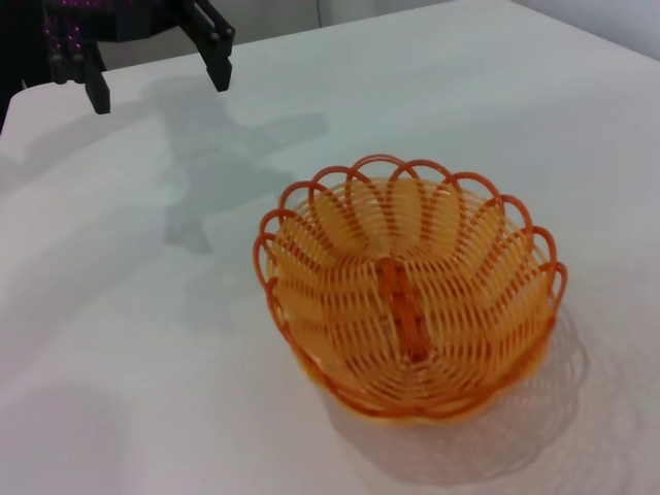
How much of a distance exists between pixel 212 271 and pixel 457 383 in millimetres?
174

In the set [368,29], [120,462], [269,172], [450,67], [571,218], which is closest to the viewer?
[120,462]

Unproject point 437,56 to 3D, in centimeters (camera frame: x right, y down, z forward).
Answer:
(10.6, -20.3, 65.9)

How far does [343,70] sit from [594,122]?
256 mm

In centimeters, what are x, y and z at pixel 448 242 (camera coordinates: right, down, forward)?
(6.4, -0.4, 35.9)

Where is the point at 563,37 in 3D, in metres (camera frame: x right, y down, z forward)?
(0.242, -0.227, 0.674)

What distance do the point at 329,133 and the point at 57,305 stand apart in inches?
10.32

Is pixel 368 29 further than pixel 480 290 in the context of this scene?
Yes

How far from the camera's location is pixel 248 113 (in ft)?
1.894

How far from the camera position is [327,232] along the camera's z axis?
1.197ft

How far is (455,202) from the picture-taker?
14.23 inches

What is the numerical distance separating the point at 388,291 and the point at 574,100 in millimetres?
315

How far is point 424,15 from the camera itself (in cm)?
77.3

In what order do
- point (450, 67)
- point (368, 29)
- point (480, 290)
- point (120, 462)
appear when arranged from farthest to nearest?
point (368, 29) → point (450, 67) → point (480, 290) → point (120, 462)

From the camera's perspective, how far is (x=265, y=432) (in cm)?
28.6

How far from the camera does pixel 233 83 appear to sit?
643mm

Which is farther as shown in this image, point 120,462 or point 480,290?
point 480,290

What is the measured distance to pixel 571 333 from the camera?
1.058 ft

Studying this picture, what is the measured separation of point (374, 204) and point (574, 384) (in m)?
0.149

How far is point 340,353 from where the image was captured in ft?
0.994

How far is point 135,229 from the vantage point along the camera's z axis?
43.3 centimetres

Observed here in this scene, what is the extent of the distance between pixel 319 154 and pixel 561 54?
0.299 meters

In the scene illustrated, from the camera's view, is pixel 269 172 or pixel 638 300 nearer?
pixel 638 300
